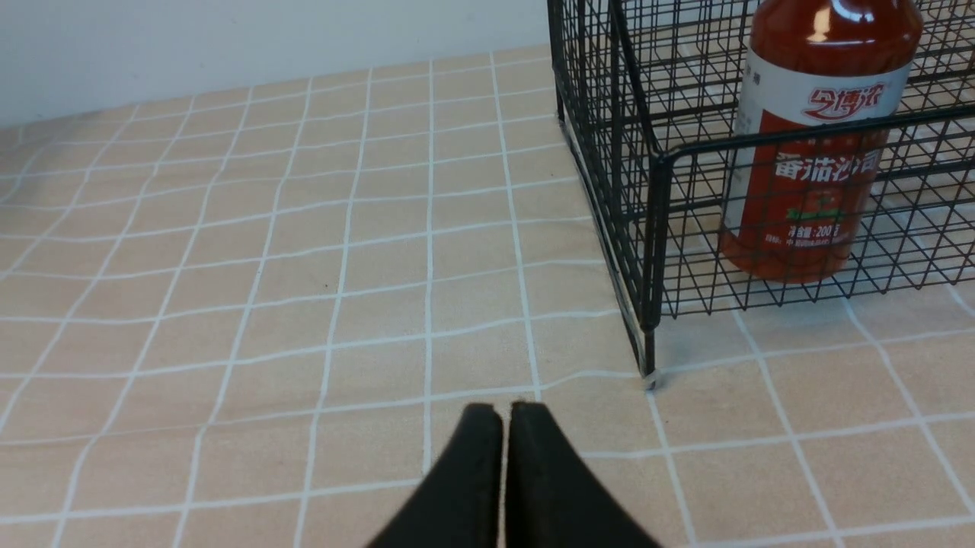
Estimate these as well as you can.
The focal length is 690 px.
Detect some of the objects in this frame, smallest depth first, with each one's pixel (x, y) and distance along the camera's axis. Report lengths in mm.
1. red sauce bottle: [792, 215], 251 mm
2. black wire basket: [666, 63], 500 mm

